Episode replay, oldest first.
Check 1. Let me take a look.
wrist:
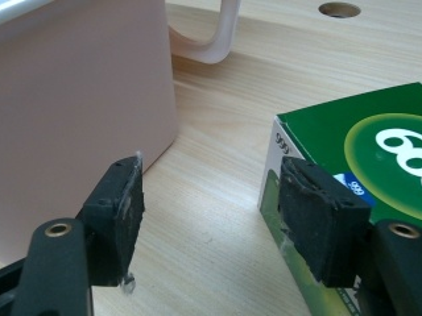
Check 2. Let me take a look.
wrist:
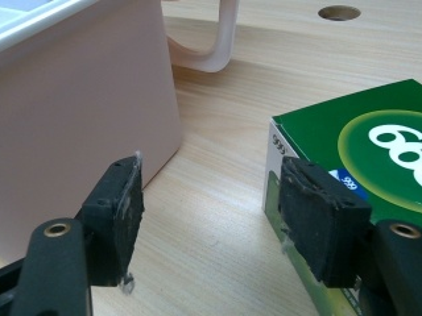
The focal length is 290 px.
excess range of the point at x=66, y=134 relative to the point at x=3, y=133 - 27 mm
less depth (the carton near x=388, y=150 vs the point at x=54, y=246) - The point at x=54, y=246
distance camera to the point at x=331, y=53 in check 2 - 316 mm
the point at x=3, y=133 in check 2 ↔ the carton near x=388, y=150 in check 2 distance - 151 mm
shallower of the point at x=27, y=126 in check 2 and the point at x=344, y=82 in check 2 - The point at x=27, y=126 in check 2
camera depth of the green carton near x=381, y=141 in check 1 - 120 mm
